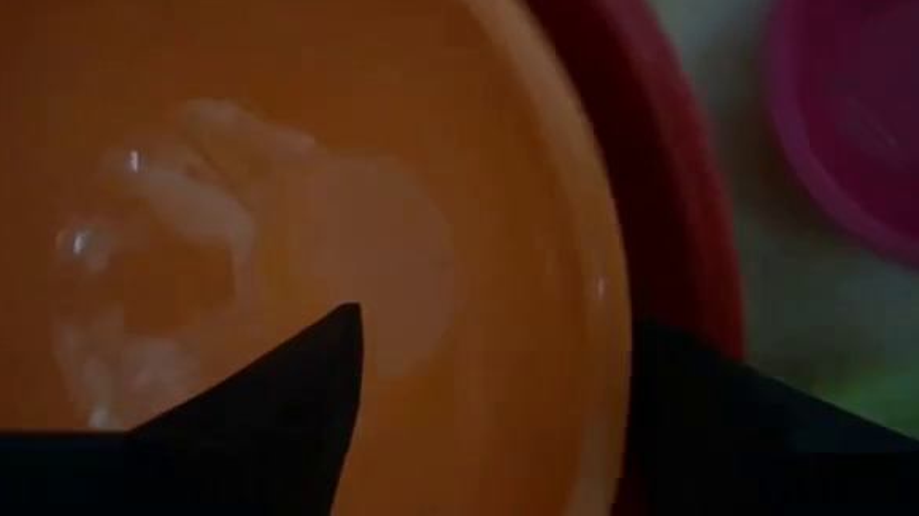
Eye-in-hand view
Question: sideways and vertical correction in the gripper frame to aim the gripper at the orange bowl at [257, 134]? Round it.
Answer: 0.06 m to the left and 0.03 m up

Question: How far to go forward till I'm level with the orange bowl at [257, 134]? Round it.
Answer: about 0.05 m

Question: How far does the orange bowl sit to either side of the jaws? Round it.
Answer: 0.06 m to the left

